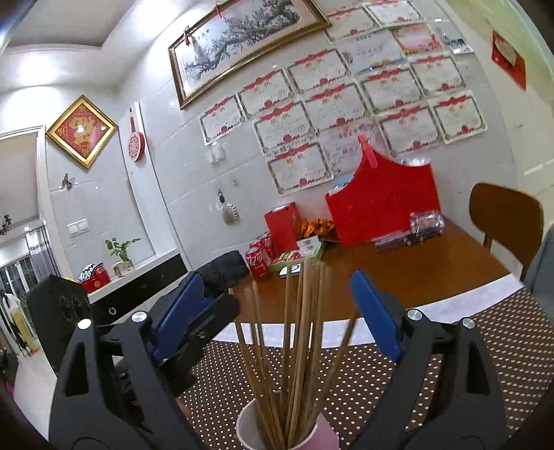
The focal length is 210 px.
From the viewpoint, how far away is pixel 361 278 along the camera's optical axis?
0.330ft

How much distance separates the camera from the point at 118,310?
2.733 feet

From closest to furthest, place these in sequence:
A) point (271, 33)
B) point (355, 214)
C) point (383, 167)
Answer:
point (383, 167) < point (355, 214) < point (271, 33)

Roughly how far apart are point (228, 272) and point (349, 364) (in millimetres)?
668

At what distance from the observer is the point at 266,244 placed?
875 mm

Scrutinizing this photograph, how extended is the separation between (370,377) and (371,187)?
579 millimetres

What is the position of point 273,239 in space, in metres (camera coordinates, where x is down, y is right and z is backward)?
(0.107, -0.020, -0.917)

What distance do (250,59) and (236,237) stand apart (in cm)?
97.0

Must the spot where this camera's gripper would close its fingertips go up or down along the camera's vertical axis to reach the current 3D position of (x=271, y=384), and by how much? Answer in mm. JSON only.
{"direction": "down", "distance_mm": 245}

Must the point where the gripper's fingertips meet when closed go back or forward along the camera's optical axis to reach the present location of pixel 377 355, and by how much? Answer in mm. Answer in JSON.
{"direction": "forward", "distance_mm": 125}

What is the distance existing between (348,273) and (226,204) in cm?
78.8

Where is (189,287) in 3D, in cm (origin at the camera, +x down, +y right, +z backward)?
(3.7, -4.5, -9.7)

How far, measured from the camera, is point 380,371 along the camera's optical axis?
221 millimetres

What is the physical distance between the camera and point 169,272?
1241 mm

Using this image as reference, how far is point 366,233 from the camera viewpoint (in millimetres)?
719

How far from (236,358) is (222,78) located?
47.54 inches

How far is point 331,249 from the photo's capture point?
0.795 meters

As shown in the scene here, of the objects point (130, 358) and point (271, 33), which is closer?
point (130, 358)

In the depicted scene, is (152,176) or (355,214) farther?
(152,176)

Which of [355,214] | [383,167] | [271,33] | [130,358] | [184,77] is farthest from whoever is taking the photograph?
[184,77]

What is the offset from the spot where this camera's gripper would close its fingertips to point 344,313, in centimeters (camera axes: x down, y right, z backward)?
(17.3, 14.0, -27.3)

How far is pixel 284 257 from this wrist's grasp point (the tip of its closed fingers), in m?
0.744

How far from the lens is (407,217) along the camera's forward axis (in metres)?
0.641

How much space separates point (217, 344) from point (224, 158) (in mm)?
906

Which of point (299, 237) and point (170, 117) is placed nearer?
point (299, 237)

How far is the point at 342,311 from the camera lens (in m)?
0.413

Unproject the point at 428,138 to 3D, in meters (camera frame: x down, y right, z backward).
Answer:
(-0.322, 0.641, -0.700)
